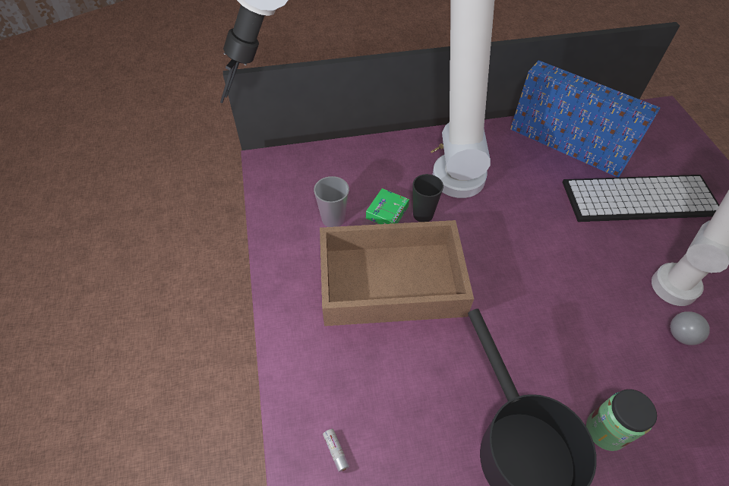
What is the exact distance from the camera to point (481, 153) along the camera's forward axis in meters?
1.143

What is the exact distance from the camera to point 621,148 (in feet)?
4.065

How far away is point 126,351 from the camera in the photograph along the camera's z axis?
5.723ft

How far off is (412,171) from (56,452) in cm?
137.5

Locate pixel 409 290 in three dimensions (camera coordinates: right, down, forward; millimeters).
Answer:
(98, 103, 1092)

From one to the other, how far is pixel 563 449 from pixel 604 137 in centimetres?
75.8

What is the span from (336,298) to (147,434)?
3.062 feet

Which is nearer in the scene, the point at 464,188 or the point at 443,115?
the point at 464,188

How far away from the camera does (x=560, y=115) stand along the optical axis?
1.280 m

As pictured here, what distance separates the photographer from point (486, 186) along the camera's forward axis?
1.277m

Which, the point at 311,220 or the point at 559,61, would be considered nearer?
the point at 311,220

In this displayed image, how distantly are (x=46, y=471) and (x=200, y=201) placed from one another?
109.9 cm

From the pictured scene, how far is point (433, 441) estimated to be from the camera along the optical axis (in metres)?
0.910

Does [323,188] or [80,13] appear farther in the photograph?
[80,13]

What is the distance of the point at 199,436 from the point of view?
1.582 meters

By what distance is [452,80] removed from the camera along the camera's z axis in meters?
1.034

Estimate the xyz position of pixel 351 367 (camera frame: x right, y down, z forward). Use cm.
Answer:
(-2.6, 24.4, 99.1)
